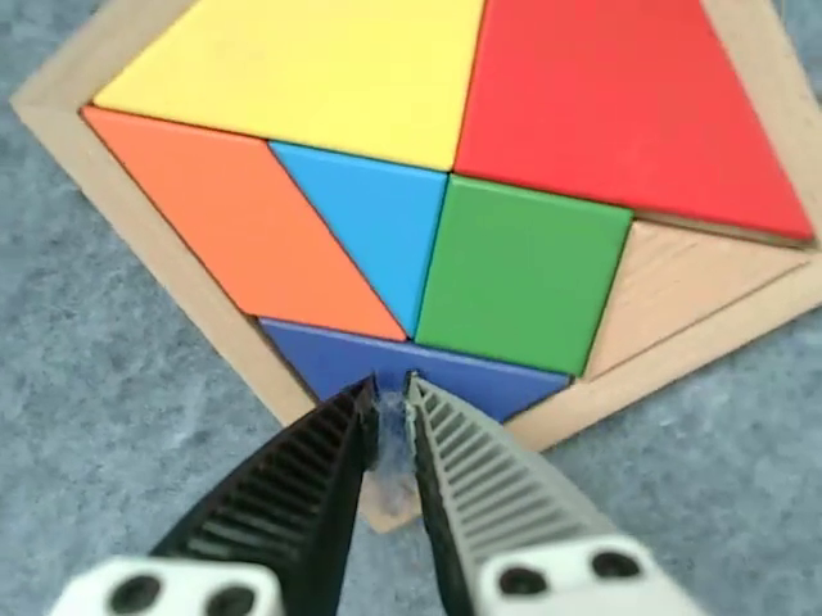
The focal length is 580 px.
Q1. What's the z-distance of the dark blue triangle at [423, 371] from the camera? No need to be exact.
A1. 0.12 meters

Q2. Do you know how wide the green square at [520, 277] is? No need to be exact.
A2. 0.04 meters

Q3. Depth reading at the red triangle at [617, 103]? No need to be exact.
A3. 0.10 meters

